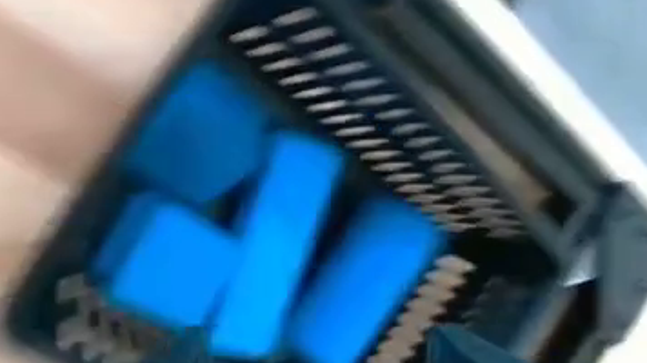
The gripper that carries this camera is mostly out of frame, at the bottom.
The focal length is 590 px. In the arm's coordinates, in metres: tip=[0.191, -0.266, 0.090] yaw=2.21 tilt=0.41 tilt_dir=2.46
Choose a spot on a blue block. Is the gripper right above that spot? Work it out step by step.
Blue block: at (280, 222)
Spot straight below the gripper: (212, 253)
Error right in the picture ≈ 0.026 m
Error up in the picture ≈ 0.006 m
Picture right, in the arm's axes = (cos(yaw), sin(yaw)) = (cos(2.21), sin(2.21)) = (-0.597, 0.803)
Picture up, in the arm's axes = (-sin(yaw), cos(yaw)) = (-0.803, -0.597)
Move = error right × picture right + error up × picture up = 0.026 × (-0.597, 0.803) + 0.006 × (-0.803, -0.597) = (-0.020, 0.017) m
Goal = tip + move = (0.191, -0.266) + (-0.020, 0.017) = (0.171, -0.249) m
Distance to move = √((-0.020)² + 0.017²) = 0.026 m
Lined up (within 0.02 m)? 0.026 ≥ 0.02, so no
